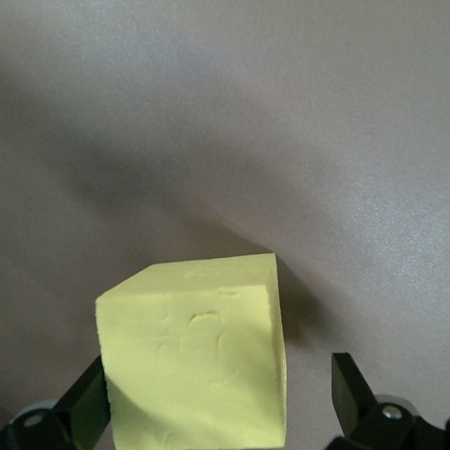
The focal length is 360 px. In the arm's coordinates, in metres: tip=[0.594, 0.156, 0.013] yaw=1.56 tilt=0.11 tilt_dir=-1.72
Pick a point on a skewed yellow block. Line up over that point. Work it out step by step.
Skewed yellow block: pixel (189, 330)
Going straight down, the gripper lands at: (225, 358)
Offset right in the picture ≈ -0.004 m
Offset up in the picture ≈ 0.029 m
Picture right, in the arm's axes = (cos(yaw), sin(yaw)) = (cos(1.56), sin(1.56)) = (0.011, 1.000)
Picture up, in the arm's axes = (-sin(yaw), cos(yaw)) = (-1.000, 0.011)
Move = offset right × picture right + offset up × picture up = -0.004 × (0.011, 1.000) + 0.029 × (-1.000, 0.011) = (-0.029, -0.004) m
Target = tip + move = (0.594, 0.156) + (-0.029, -0.004) = (0.565, 0.152) m
Distance to move = √((-0.029)² + (-0.004)²) = 0.029 m
Lined up before moving (within 0.02 m)? 0.029 ≥ 0.02, so no
